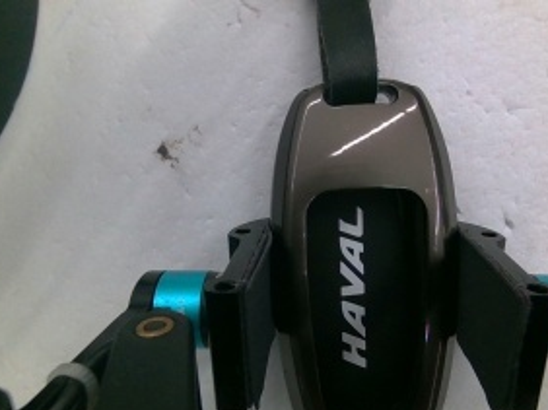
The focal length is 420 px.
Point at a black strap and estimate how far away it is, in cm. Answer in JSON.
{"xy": [348, 49], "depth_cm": 8.2}
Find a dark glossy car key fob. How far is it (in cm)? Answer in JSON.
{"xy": [360, 292], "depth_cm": 8.3}
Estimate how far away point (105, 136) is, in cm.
10.4
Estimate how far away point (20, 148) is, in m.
0.105
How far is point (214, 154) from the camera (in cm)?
10.5
